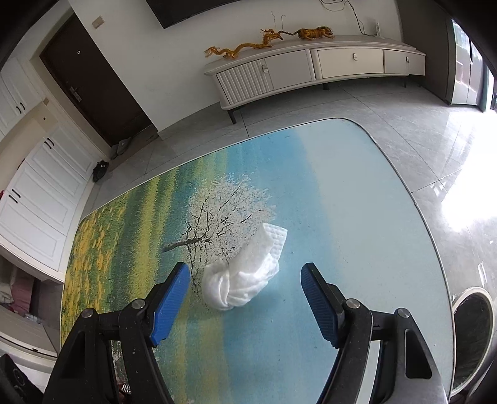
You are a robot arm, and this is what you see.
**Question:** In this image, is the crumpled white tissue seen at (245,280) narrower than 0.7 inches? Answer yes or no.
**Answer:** No.

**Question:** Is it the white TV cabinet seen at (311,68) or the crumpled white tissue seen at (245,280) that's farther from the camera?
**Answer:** Farther: the white TV cabinet

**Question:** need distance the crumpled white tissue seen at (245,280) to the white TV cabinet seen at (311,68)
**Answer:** Around 50.2 inches, point to point.

